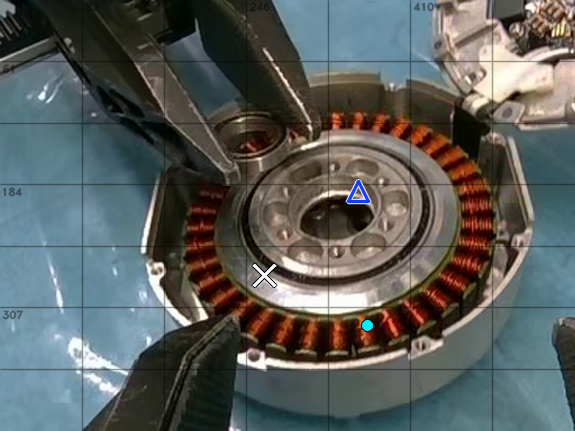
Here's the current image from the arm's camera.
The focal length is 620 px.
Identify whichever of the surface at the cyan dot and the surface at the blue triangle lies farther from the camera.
the surface at the blue triangle
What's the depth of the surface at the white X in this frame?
around 142 mm
